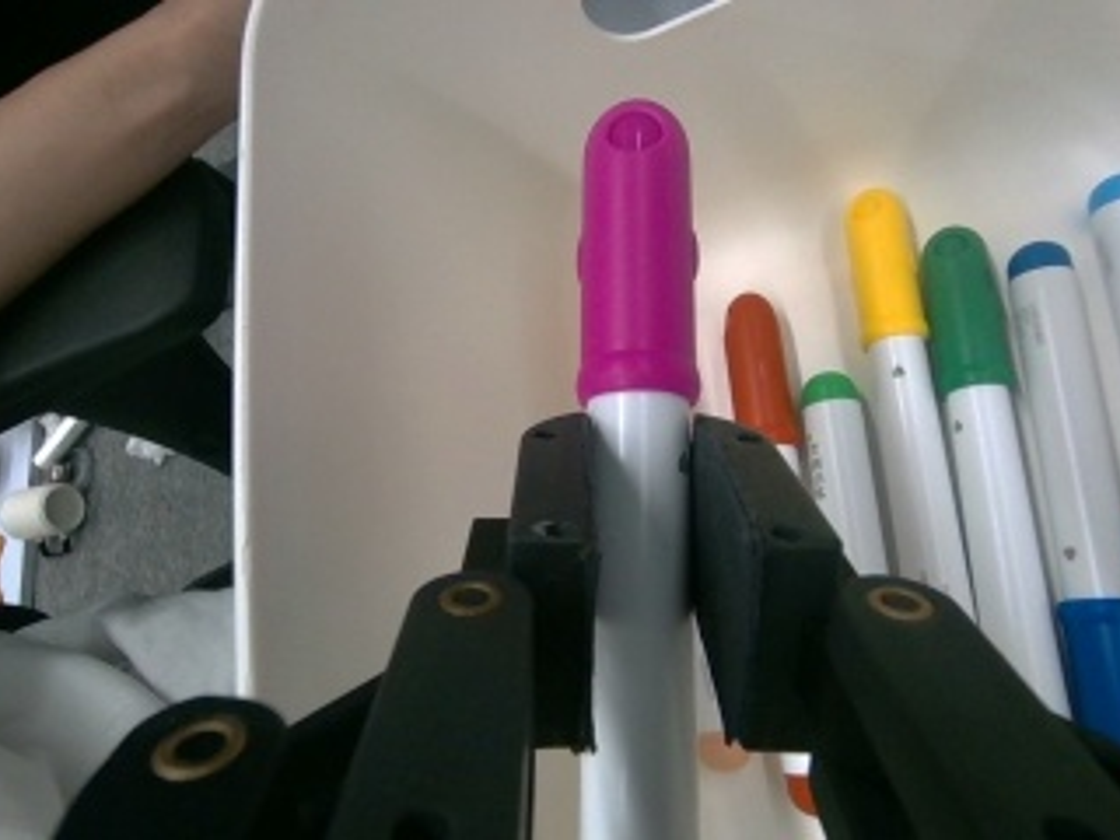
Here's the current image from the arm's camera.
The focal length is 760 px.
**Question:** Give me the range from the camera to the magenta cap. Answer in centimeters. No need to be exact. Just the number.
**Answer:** 10

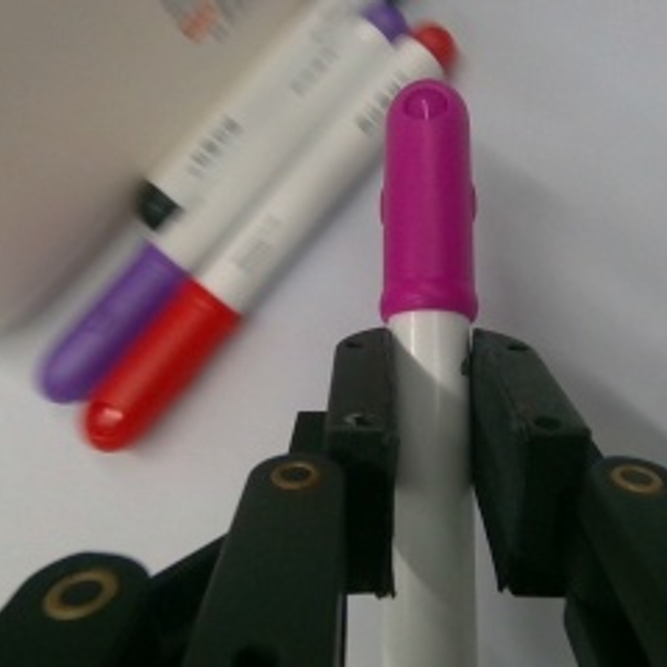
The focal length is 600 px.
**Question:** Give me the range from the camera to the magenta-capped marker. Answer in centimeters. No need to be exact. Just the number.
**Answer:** 10

